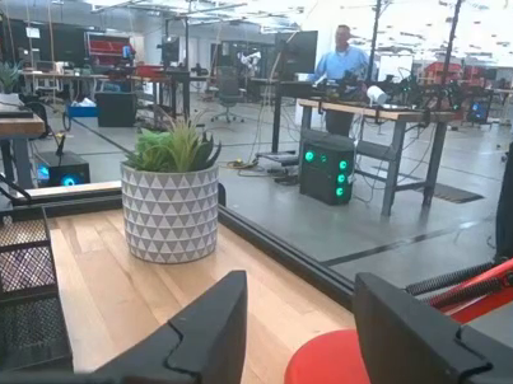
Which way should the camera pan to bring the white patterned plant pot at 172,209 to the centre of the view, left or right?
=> left
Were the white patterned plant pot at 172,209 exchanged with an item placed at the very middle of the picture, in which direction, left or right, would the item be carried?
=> left
